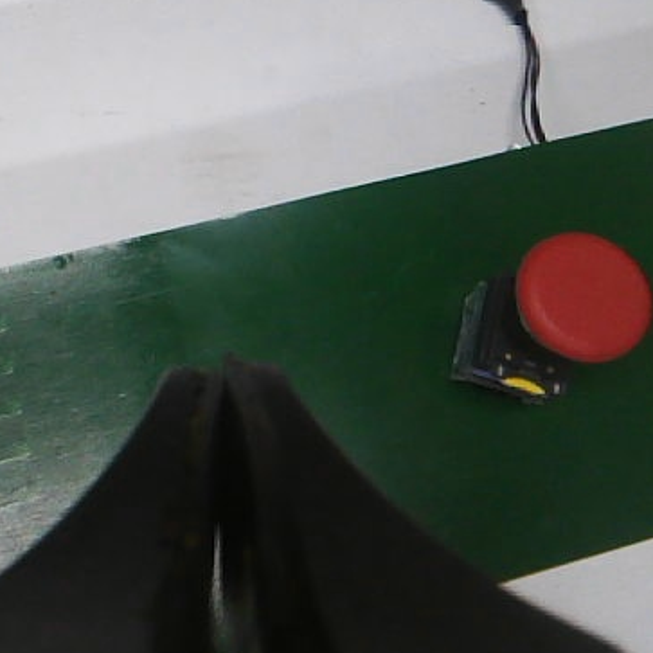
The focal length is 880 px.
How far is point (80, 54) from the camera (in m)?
0.43
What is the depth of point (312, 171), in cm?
41.2
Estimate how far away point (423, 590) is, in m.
0.07
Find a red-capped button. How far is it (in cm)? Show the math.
Position in the image: (583, 290)
Edge pixels: (517, 296), (650, 296)
Apparent span = 650 - 517 = 133 px
Physical span: about 4.0 cm
Depth = focal length * physical span / apparent span = 880 * 4.0 / 133 = 26.5 cm
